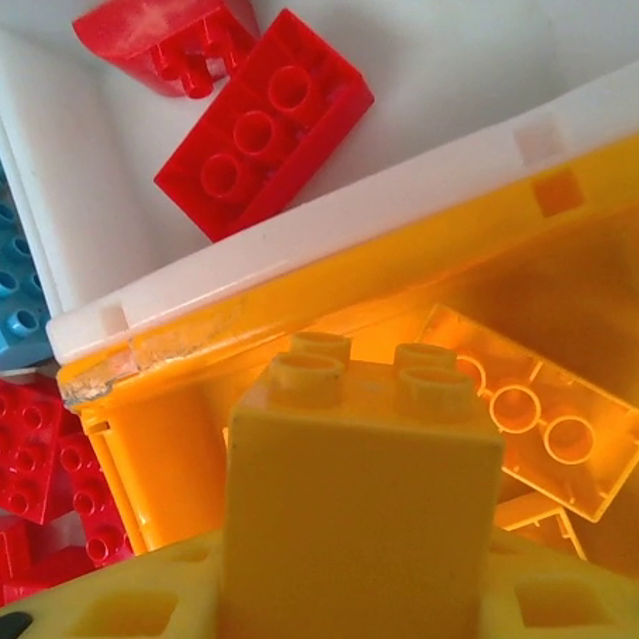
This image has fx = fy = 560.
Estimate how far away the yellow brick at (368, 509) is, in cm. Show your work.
Physical size ≈ 3.1 cm
Opposite edges: (227, 501), (492, 516)
Apparent size = √((492 − 227)² + (516 − 501)²) = 265 px
Distance = focal length × physical size / apparent size = 560 × 3.1 / 265 = 6.6 cm
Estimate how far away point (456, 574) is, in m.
0.065
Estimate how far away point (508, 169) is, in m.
0.093
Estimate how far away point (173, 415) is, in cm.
17.8
